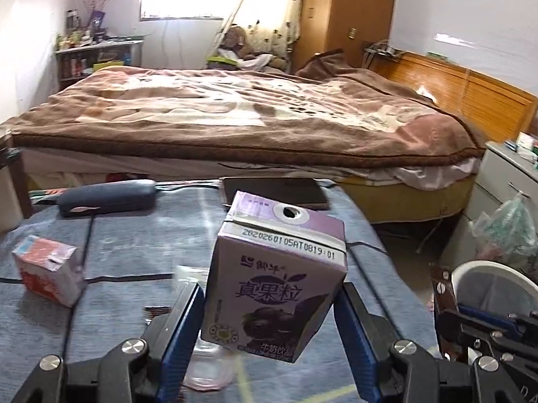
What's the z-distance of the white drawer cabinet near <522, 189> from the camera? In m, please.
0.699 m or so.
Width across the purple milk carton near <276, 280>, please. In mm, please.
The purple milk carton near <276, 280>: about 48 mm.
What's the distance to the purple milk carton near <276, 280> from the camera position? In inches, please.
Around 4.1 in.
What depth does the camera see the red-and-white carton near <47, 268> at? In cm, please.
20.8 cm.
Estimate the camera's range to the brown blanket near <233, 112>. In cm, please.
Looks like 102.0 cm.
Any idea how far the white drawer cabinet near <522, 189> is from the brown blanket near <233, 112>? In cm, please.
Just about 103.9 cm.
